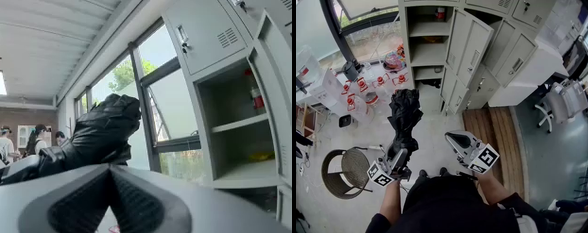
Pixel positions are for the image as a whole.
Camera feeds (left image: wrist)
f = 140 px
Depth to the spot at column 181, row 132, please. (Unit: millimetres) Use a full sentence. In this image, the depth of the spot at column 181, row 132 is roughly 1637 millimetres.
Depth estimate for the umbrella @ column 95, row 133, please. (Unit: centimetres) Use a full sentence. The range from the camera to the umbrella @ column 95, row 133 is 22.8 centimetres.
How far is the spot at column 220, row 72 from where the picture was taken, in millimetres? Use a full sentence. Along the camera's viewing axis, the spot at column 220, row 72 is 564 millimetres out.
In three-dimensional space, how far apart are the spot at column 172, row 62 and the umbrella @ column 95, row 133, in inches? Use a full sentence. The umbrella @ column 95, row 133 lies at a distance from the spot at column 172, row 62 of about 60.7 inches.
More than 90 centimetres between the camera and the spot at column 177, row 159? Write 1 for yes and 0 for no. 1
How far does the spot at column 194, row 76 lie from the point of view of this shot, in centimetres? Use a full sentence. From the lens, the spot at column 194, row 76 is about 62.8 centimetres away.
